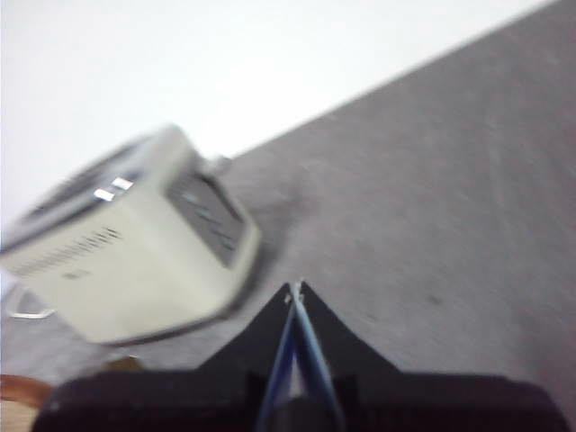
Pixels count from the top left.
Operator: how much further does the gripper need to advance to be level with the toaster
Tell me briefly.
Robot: That'd be 23.1 centimeters.
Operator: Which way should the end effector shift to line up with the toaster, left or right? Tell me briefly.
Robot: The toaster? left.
